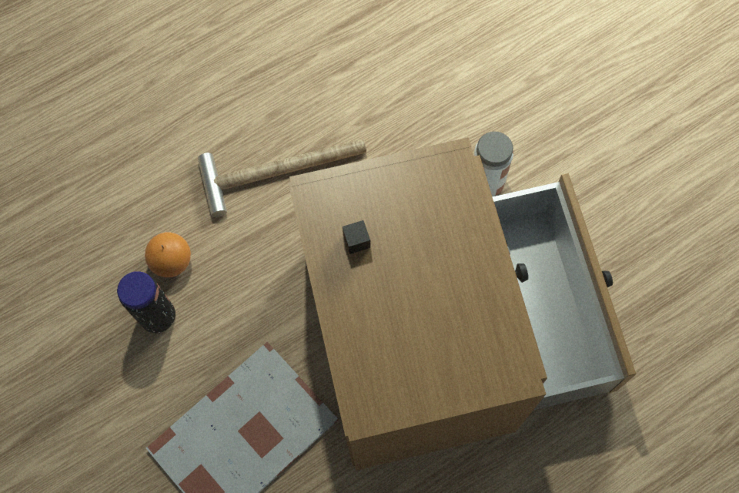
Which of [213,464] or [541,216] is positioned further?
[541,216]

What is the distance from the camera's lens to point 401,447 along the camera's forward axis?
1.344m

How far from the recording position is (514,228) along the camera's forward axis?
158.3cm

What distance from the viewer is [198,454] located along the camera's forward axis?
1473mm

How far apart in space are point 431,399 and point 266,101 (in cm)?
71.4

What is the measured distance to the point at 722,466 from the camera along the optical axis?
1.464m

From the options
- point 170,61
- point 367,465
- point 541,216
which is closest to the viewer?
point 367,465

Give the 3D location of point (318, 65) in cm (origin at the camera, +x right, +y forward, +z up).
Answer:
(-9.2, 171.6, 32.7)

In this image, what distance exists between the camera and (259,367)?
1.518 meters

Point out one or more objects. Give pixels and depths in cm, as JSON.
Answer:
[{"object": "hammer", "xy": [266, 170], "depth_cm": 161.9}]

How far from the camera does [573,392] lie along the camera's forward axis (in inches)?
55.50

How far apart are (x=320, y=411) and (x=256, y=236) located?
0.319 metres

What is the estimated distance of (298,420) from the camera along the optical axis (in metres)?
1.488

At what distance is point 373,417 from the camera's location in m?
1.197

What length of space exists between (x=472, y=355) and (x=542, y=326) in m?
0.336

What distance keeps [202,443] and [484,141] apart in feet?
2.123

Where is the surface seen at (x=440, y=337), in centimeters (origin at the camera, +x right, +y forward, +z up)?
(9.2, 123.1, -11.8)

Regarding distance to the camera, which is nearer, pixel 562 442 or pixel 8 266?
pixel 562 442
